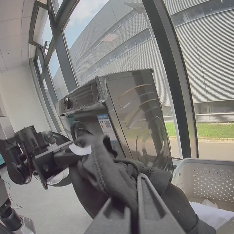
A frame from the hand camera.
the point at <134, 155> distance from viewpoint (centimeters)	42.4
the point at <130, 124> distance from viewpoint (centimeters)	41.8
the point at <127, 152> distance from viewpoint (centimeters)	40.5
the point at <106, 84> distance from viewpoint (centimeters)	36.2
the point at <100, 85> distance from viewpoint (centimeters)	35.1
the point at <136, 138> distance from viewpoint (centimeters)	43.7
